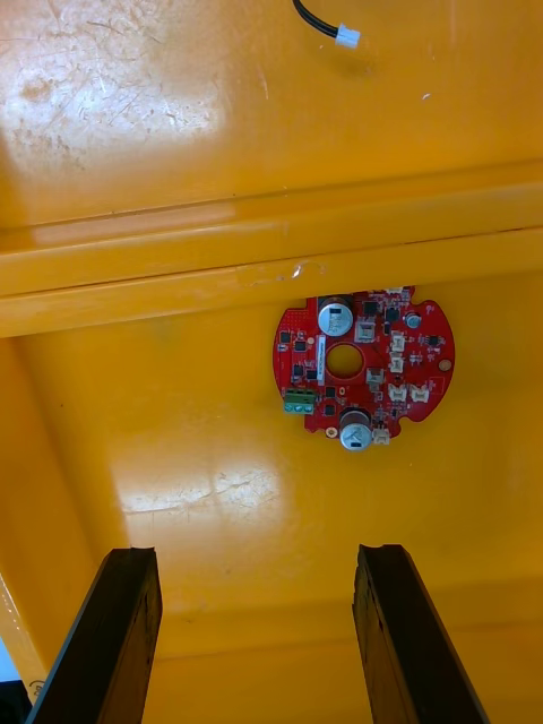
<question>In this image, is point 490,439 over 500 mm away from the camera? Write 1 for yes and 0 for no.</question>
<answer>0</answer>
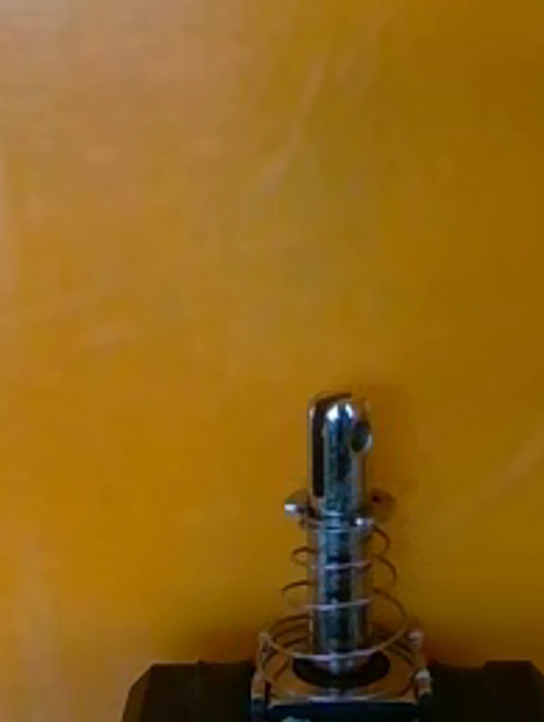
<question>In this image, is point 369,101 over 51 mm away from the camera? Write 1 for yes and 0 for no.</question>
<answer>1</answer>
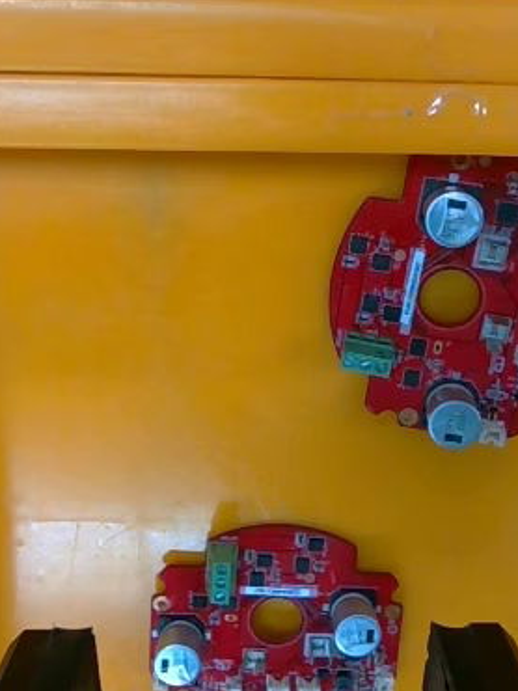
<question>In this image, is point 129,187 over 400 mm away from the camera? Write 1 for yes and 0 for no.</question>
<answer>0</answer>
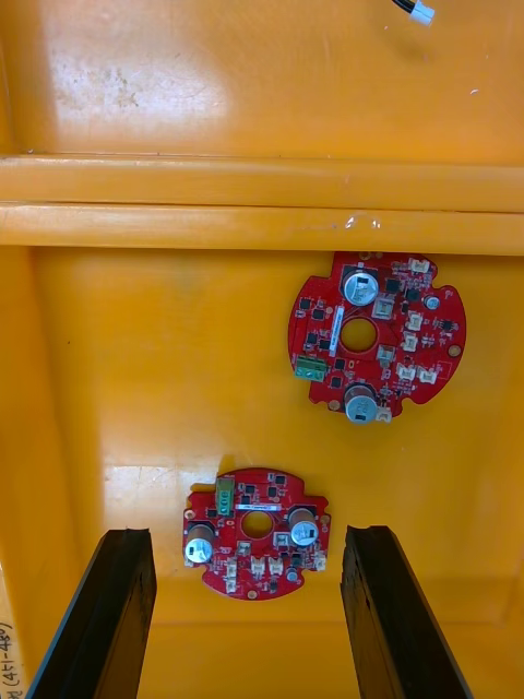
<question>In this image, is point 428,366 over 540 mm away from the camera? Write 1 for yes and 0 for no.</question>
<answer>0</answer>
